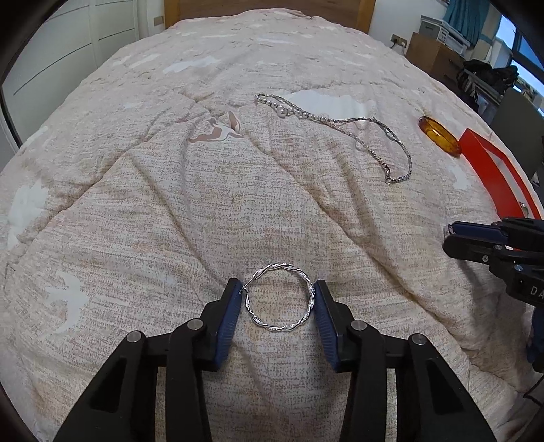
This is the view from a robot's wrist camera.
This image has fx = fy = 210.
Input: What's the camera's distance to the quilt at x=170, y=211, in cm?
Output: Estimated at 10.9 cm.
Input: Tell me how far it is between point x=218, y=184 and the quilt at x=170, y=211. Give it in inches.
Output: About 1.3 in apart.
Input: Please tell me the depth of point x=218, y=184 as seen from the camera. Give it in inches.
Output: Roughly 4.7 in from the viewpoint.
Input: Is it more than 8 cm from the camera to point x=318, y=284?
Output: yes
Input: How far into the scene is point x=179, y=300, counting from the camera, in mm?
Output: About 91 mm from the camera.
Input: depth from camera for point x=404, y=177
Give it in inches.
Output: It's about 5.5 in away.
